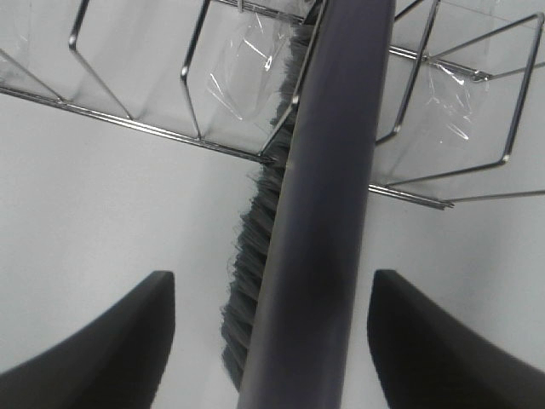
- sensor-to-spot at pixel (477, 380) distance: 2.7 inches.
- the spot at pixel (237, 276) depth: 9.8 inches.
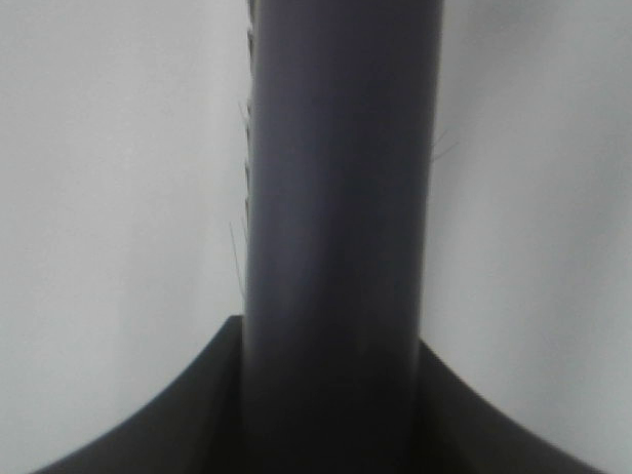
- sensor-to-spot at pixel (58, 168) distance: 8.4 inches.
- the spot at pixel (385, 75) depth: 3.5 inches.
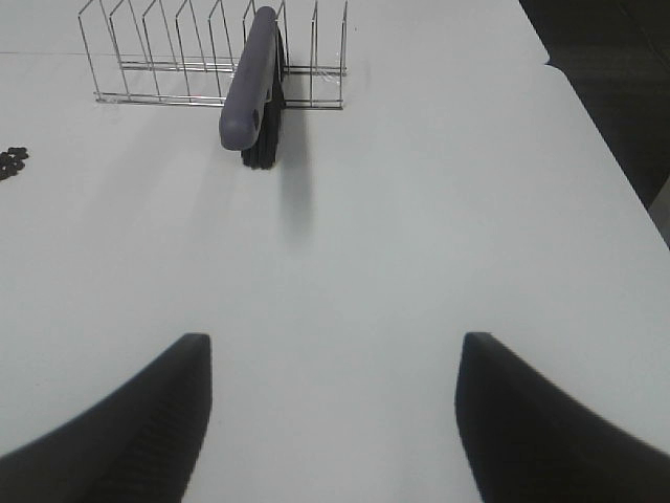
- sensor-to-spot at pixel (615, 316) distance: 17.0 inches.
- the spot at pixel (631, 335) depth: 16.5 inches.
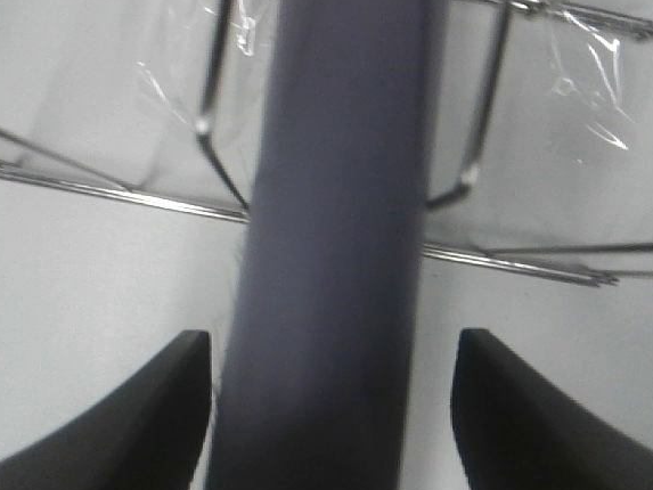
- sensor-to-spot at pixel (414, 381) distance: 7.6 inches.
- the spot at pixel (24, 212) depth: 7.2 inches.
